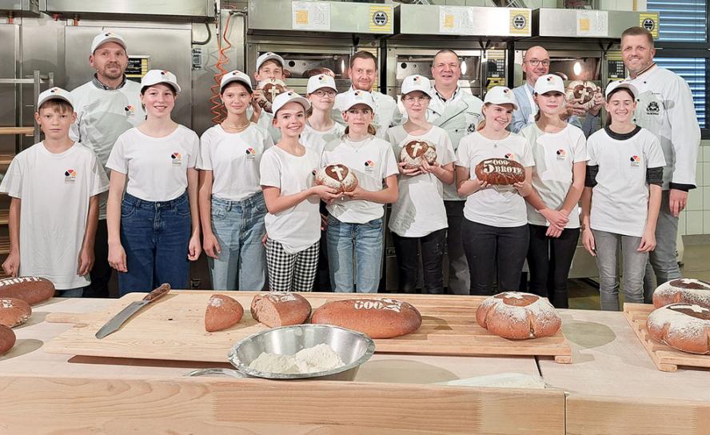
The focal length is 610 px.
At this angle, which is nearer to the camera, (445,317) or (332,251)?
(445,317)

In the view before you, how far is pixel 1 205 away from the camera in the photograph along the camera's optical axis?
168 inches

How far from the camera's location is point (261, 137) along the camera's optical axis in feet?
10.6

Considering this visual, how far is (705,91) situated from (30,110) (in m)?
6.66

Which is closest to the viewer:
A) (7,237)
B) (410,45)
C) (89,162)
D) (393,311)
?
(393,311)

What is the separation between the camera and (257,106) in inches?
142

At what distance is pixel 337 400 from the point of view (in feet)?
3.78

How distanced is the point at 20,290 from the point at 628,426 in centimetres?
168

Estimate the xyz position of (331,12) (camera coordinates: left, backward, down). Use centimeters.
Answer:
(18, -470, -158)

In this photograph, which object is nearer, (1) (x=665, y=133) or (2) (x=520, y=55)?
(1) (x=665, y=133)

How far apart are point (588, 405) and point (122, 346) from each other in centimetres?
102

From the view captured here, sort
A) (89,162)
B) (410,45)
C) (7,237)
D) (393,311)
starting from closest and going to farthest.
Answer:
1. (393,311)
2. (89,162)
3. (7,237)
4. (410,45)

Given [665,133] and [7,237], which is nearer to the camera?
[665,133]

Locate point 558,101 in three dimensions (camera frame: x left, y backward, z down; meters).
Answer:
(-1.08, -3.24, -0.61)

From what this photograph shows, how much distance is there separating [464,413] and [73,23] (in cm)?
442

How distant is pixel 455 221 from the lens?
3.74 m

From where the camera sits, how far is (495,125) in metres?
3.13

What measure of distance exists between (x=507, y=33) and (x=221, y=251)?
316 cm

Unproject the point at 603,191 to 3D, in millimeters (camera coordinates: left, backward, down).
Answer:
(-1281, -3146, -134)

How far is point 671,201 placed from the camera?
3.31 meters

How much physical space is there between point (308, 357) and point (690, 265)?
5609 mm

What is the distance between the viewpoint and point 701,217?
6.75 m

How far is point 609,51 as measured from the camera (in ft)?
17.4
